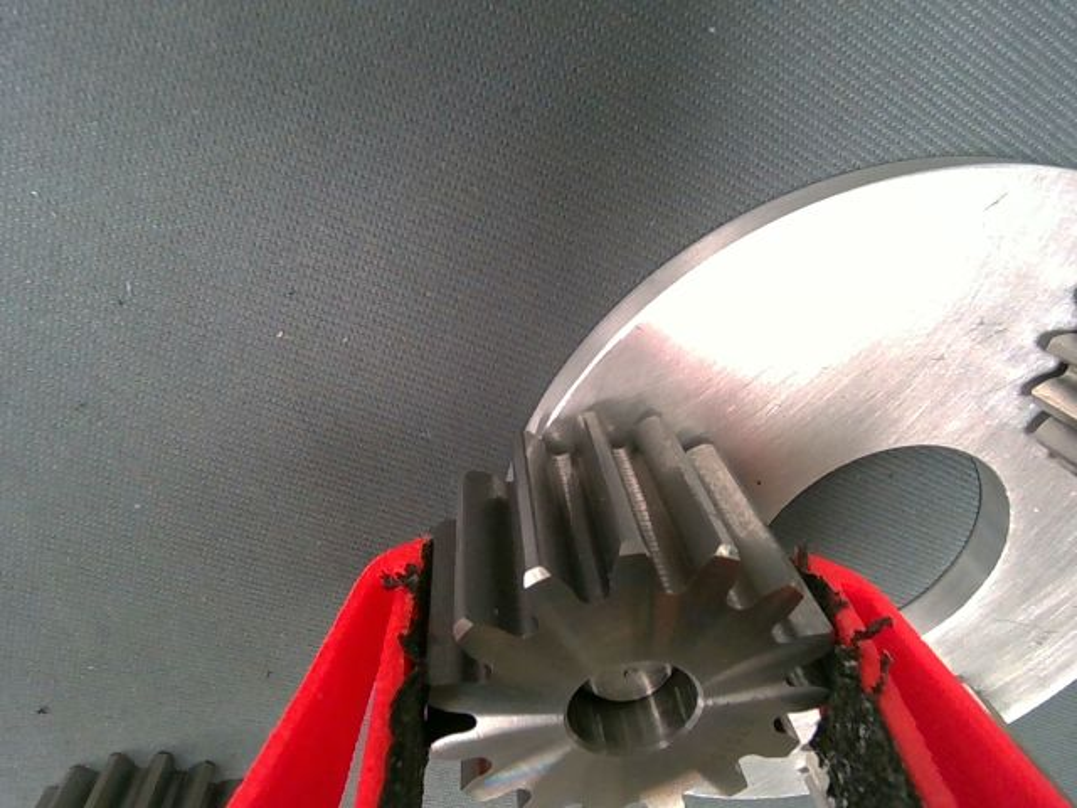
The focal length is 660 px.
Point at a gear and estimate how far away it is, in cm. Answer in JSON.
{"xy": [626, 627], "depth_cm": 6.9}
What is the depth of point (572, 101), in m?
0.084
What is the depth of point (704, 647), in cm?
7.2
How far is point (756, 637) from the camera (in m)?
0.073
